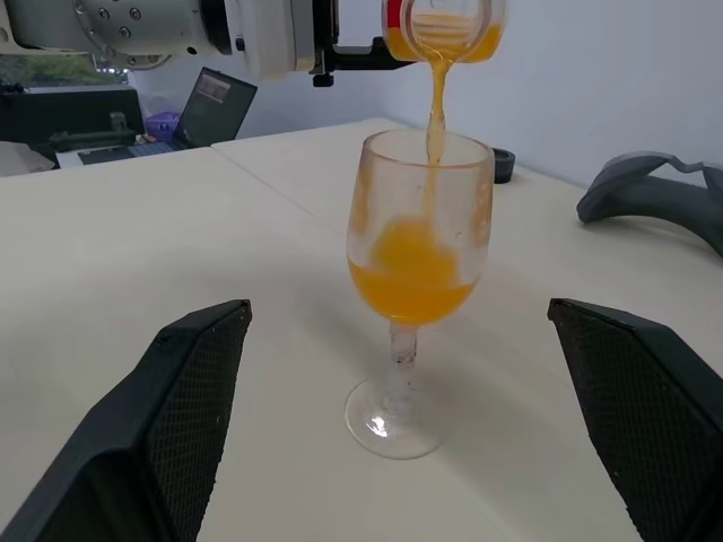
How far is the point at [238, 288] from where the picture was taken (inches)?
15.2
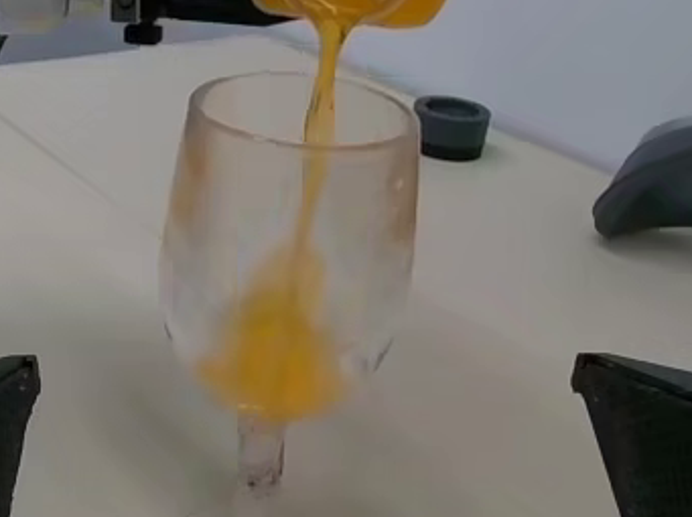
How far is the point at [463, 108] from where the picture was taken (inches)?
27.4
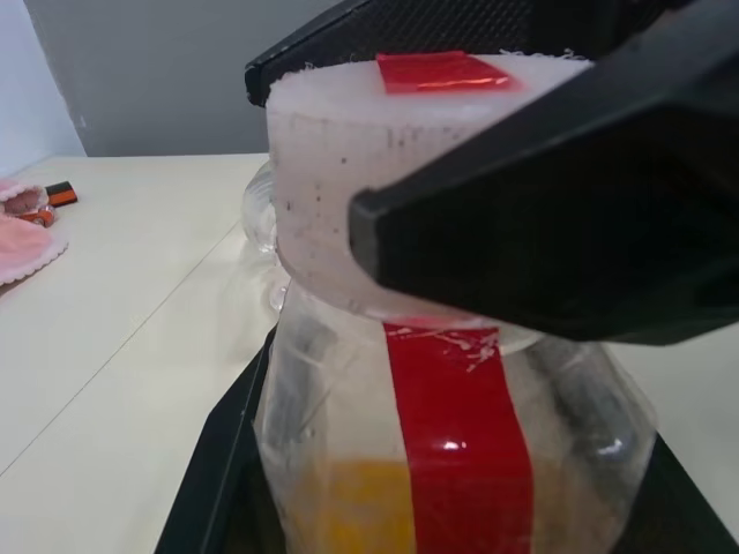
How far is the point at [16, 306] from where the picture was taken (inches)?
13.5
